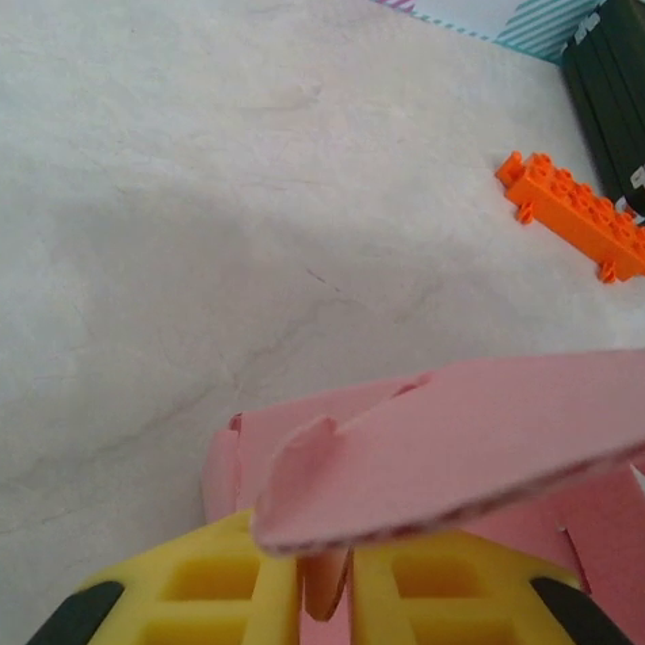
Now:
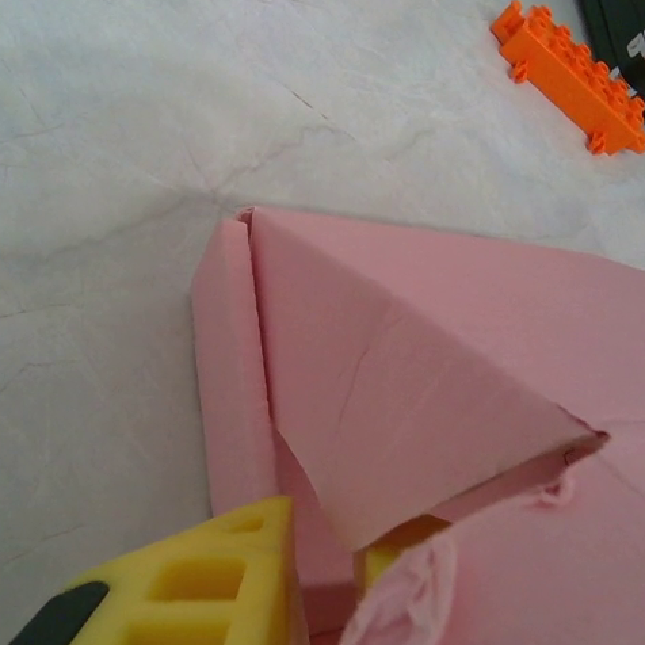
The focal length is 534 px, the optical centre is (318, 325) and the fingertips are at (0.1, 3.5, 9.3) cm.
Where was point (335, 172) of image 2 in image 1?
[346, 341]
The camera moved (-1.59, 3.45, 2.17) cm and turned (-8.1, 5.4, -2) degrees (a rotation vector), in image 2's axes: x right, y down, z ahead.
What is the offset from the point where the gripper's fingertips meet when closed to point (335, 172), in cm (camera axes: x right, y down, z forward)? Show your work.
In image 1: (346, 341)
Lens distortion: small
With the camera's turn undone = (346, 341) rotated by (8.1, -5.4, 2) degrees = (296, 265)
Disparity in y = 265 - 172 = 93 px
Pixels from centre = 265 - 325 = -60 px
Depth = (focal length · move down - pixels from centre · move ahead) / disparity = (534 · 3.45 - (-60) · 2.17) / 93 = (1842.3 - (-130.2)) / 93 = 1972.5 / 93 = 21.2 cm
Right of the camera = (x - centre x) · depth / focal length = (335 - 318) · 21.2 / 534 = 0.7 cm
Down from the camera = (y - centre y) · depth / focal length = (172 - 325) · 21.2 / 534 = -6.1 cm
From the fingertips = (right, down, depth) - fingertips = (0.7, -6.1, 21.2) - (0.1, 3.5, 9.3) = (0.6, -9.6, 11.9) cm
If I closed now, would that point be between the fingertips? no
